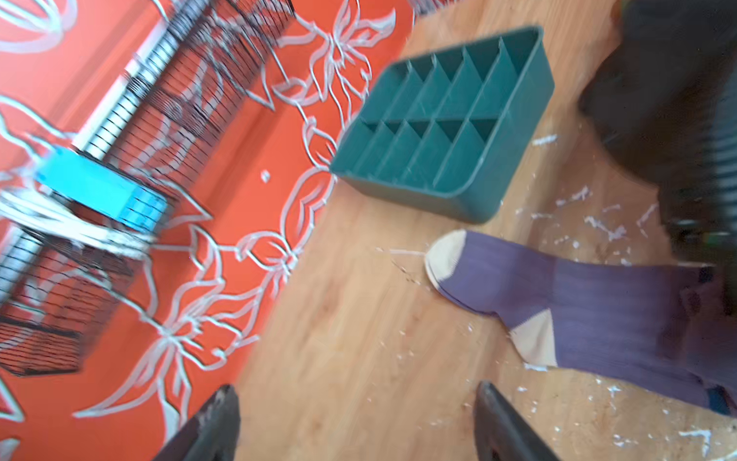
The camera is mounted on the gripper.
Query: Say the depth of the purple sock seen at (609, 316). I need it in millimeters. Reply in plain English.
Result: The purple sock seen at (609, 316) is at a depth of 299 mm.
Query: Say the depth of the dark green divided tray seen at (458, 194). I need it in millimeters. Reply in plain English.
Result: The dark green divided tray seen at (458, 194) is at a depth of 367 mm.
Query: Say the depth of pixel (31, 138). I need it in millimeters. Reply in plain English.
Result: Pixel (31, 138) is at a depth of 415 mm.
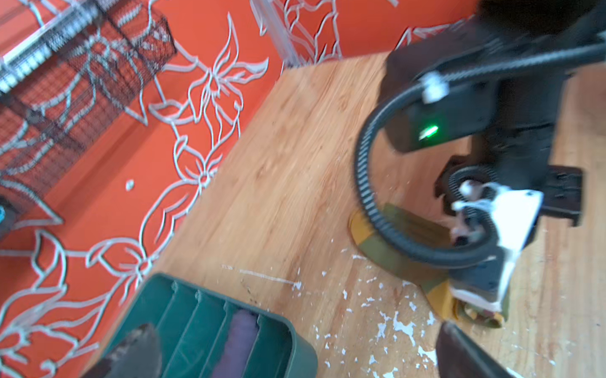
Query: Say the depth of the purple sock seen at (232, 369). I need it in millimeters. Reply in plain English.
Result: The purple sock seen at (232, 369) is at a depth of 339 mm.
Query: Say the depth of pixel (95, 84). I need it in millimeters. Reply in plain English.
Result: Pixel (95, 84) is at a depth of 509 mm.
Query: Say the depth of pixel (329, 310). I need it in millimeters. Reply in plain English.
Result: Pixel (329, 310) is at a depth of 393 mm.
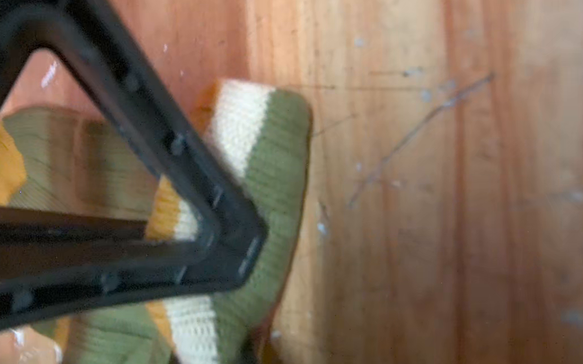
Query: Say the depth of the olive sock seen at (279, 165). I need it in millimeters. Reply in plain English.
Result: The olive sock seen at (279, 165) is at a depth of 92 mm.
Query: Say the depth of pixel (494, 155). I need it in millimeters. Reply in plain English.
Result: Pixel (494, 155) is at a depth of 76 mm.
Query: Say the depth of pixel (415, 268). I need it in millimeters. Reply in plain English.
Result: Pixel (415, 268) is at a depth of 84 mm.
